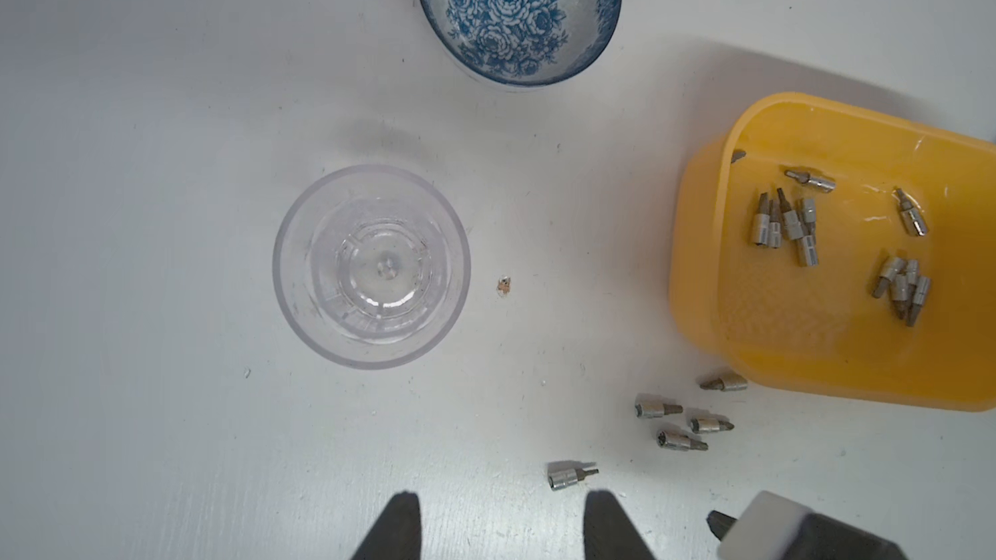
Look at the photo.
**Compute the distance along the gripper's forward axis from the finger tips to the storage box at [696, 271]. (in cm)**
17cm

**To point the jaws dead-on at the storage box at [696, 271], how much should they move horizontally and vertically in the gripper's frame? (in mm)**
right 141mm / down 52mm

